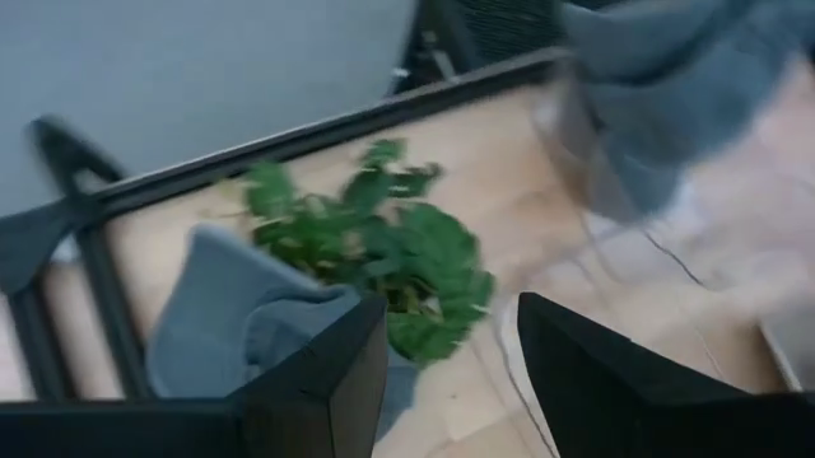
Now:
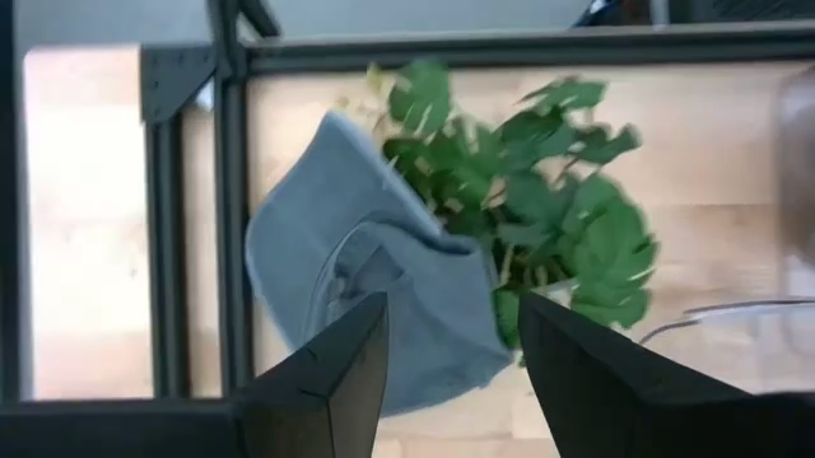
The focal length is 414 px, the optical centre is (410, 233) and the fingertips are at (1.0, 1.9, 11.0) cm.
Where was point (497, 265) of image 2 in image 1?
[377, 295]
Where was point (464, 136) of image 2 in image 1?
[312, 208]
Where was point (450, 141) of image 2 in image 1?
[302, 216]
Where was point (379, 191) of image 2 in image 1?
[261, 276]
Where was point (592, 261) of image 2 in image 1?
[435, 265]
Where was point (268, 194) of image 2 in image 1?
[157, 319]
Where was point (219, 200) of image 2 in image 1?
[108, 343]
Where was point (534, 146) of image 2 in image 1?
[368, 198]
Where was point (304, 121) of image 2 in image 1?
[173, 241]
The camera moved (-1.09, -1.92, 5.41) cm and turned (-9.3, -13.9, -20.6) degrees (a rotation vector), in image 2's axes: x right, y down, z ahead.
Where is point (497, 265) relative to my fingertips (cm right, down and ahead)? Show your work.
Same point in image 1: (377, 295)
Lens distortion: small
With the camera's turn undone = (377, 295) rotated by (9.3, 13.9, 20.6) degrees = (468, 231)
Shift in y = 231 - 265 = -34 px
Pixels from centre = 231 - 233 = -2 px
Depth = (focal length * move down - pixels from centre * move ahead) / shift = (414 * (-1.92) - (-2) * 5.41) / (-34) = (-794.88 - (-10.82)) / (-34) = -784.06 / (-34) = 23.1 cm
Right of the camera = (x - centre x) * depth / focal length = (497 - 410) * 23.1 / 414 = 4.9 cm
Down from the camera = (y - centre y) * depth / focal length = (265 - 233) * 23.1 / 414 = 1.8 cm
From the fingertips = (right, down, depth) - fingertips = (4.9, 1.8, 23.1) - (1.0, 1.9, 11.0) = (3.9, -0.1, 12.1) cm
Between the fingers? no
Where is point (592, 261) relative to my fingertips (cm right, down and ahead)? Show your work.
Same point in image 1: (435, 265)
Lens distortion: small
With the camera's turn undone = (435, 265) rotated by (9.3, 13.9, 20.6) degrees = (536, 224)
Shift in x = 536 - 592 = -56 px
Pixels from centre = 536 - 410 = 126 px
Depth = (focal length * move right - pixels from centre * move ahead) / shift = (414 * (-1.09) - 126 * 5.41) / (-56) = (-451.26 - 681.66) / (-56) = -1132.92 / (-56) = 20.2 cm
Right of the camera = (x - centre x) * depth / focal length = (592 - 410) * 20.2 / 414 = 8.9 cm
Down from the camera = (y - centre y) * depth / focal length = (261 - 233) * 20.2 / 414 = 1.4 cm
From the fingertips = (right, down, depth) - fingertips = (8.9, 1.4, 20.2) - (1.0, 1.9, 11.0) = (7.9, -0.5, 9.2) cm
Between the fingers? no
